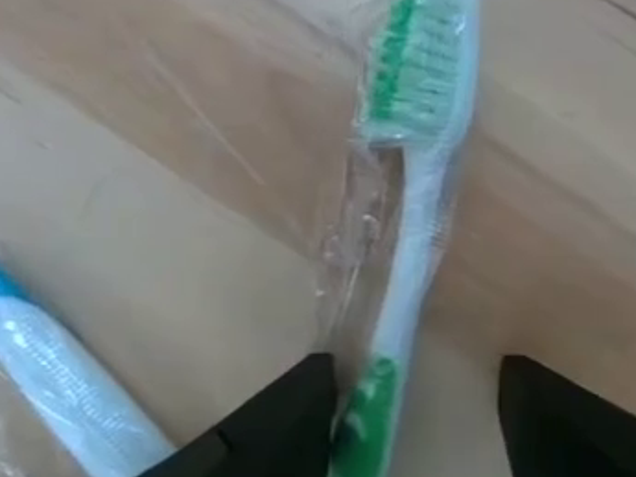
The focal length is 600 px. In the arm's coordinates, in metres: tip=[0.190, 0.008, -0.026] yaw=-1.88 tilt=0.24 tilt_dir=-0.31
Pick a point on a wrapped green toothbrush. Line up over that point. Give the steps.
Wrapped green toothbrush: pixel (399, 293)
Where the gripper would land: (418, 379)
Offset right in the picture ≈ -0.005 m
Offset up in the picture ≈ 0.017 m
Picture right, in the arm's axes = (cos(yaw), sin(yaw)) = (cos(-1.88), sin(-1.88)) = (-0.304, -0.953)
Picture up, in the arm's axes = (-sin(yaw), cos(yaw)) = (0.953, -0.304)
Move = offset right * picture right + offset up * picture up = -0.005 * (-0.304, -0.953) + 0.017 * (0.953, -0.304) = (0.018, 0.000) m
Target = tip + move = (0.190, 0.008) + (0.018, 0.000) = (0.208, 0.008) m
Length of the move = sqrt(0.018^2 + 0.000^2) = 0.018 m
Already lined up (within 0.02 m)? 0.018 < 0.02, so yes
